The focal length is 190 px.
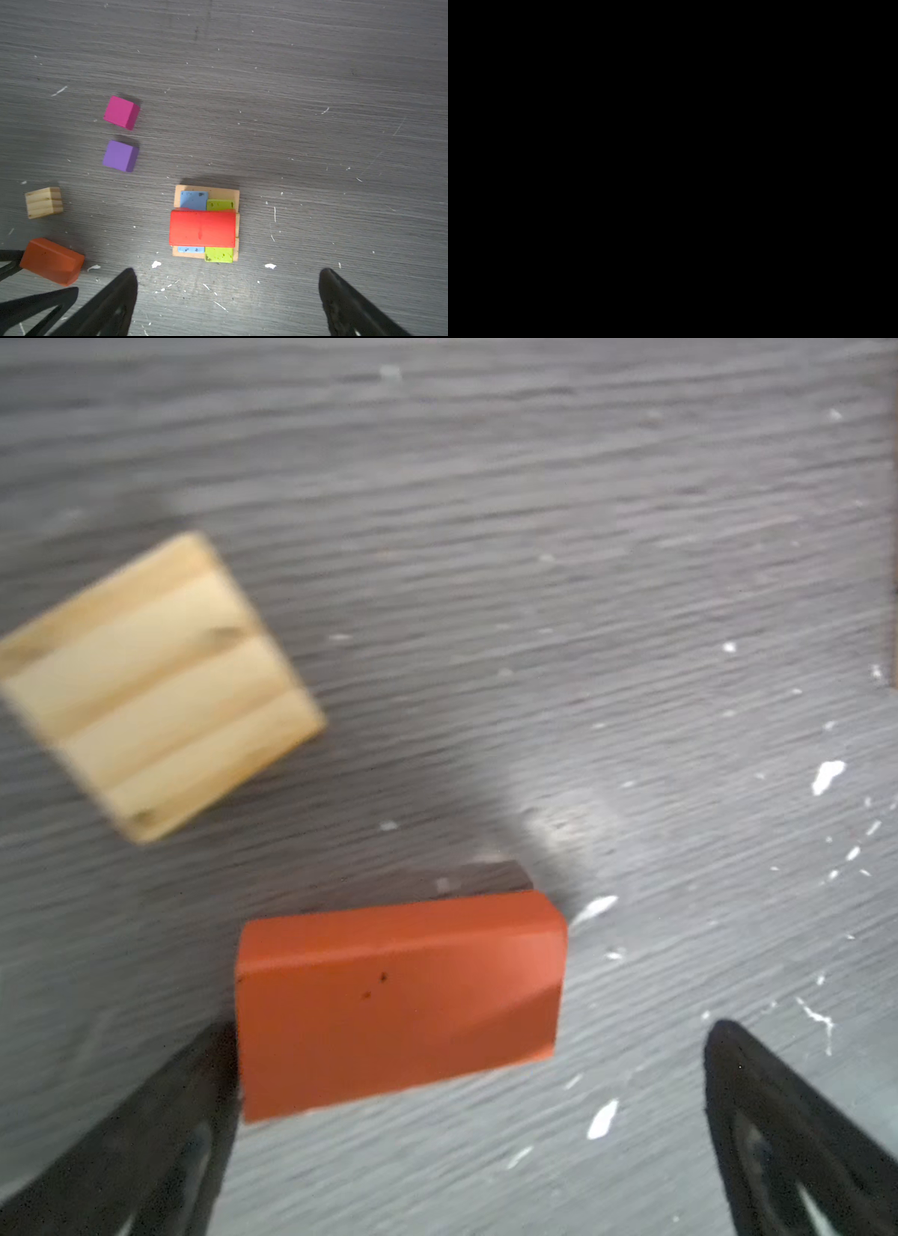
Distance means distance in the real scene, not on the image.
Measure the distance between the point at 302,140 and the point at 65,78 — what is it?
0.31 m

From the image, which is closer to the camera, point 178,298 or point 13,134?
point 178,298

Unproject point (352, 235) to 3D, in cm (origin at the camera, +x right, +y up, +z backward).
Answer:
(15.4, -7.5, -21.9)

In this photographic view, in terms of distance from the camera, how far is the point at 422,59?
23.3 centimetres

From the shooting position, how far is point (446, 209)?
216 millimetres

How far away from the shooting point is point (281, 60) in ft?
0.79

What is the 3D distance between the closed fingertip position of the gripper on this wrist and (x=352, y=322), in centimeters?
5.3

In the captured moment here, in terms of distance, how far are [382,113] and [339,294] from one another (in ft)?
0.81

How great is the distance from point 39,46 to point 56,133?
0.375 ft

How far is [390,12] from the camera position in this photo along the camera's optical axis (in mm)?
240

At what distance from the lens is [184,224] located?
170 millimetres

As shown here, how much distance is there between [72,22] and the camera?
0.845 feet

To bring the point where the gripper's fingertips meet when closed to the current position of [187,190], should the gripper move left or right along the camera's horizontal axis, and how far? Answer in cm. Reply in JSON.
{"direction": "left", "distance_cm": 4.3}

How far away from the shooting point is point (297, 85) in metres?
0.24

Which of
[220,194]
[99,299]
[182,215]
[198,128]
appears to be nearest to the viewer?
[99,299]

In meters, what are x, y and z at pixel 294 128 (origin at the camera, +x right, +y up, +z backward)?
(0.089, 0.047, -0.233)

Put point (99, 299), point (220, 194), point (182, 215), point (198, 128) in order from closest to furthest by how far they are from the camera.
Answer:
1. point (99, 299)
2. point (182, 215)
3. point (220, 194)
4. point (198, 128)

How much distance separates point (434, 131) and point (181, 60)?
0.33m

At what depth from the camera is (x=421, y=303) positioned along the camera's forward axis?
0.686 feet

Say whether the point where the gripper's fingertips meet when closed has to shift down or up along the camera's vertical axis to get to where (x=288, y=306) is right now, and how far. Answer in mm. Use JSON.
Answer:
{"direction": "down", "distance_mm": 100}

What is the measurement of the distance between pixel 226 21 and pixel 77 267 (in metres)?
0.34

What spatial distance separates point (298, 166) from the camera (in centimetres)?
22.9

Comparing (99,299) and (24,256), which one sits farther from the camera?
(24,256)

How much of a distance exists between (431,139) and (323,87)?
0.14 m

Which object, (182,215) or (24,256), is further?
(24,256)

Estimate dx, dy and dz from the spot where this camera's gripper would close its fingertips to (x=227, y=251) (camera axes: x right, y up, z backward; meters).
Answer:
(0.002, -0.030, -0.102)

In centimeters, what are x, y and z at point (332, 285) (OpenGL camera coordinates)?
(4.5, -4.6, -7.7)
